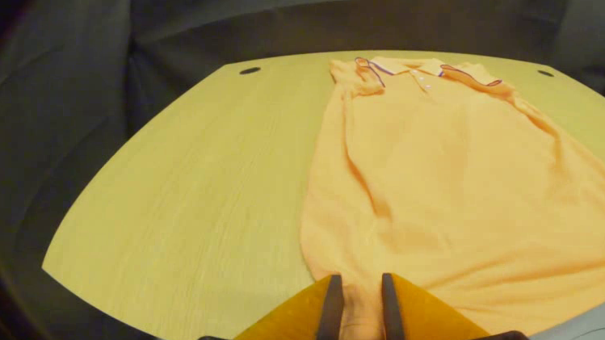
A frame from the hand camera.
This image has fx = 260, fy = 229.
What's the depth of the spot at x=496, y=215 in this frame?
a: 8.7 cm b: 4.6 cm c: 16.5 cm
c
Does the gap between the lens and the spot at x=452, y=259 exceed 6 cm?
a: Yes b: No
a
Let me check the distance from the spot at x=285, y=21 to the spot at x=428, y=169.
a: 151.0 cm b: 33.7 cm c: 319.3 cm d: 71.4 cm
d
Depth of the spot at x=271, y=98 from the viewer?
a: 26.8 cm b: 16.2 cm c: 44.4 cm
c
